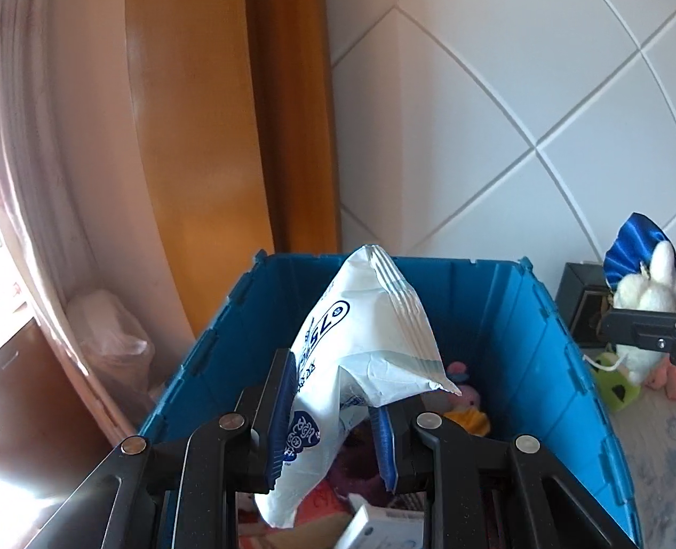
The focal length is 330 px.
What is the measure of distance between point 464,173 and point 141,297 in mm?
1163

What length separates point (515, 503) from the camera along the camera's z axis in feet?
0.164

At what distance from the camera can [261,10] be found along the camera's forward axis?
1.491 feet

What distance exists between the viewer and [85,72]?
0.693 meters

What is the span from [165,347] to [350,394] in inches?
53.15

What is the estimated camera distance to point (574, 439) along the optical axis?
0.222m

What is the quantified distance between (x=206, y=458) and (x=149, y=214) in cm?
105.5

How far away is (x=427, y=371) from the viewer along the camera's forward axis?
3.50 inches

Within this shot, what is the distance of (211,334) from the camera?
0.332 metres

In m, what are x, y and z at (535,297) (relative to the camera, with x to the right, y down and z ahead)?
(0.255, 0.030, 0.368)

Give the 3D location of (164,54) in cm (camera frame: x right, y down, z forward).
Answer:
(-34.2, -43.9, 47.8)

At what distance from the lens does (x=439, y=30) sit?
50.5 centimetres

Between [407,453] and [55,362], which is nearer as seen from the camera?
[407,453]

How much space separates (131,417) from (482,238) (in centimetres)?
141.1

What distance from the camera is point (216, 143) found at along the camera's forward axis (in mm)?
567

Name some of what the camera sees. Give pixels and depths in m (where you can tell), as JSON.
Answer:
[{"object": "cream plush", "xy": [650, 291]}, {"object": "white wipes packet", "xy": [364, 351], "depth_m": 0.090}]

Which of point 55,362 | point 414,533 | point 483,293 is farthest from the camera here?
point 55,362

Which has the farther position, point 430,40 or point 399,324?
point 430,40
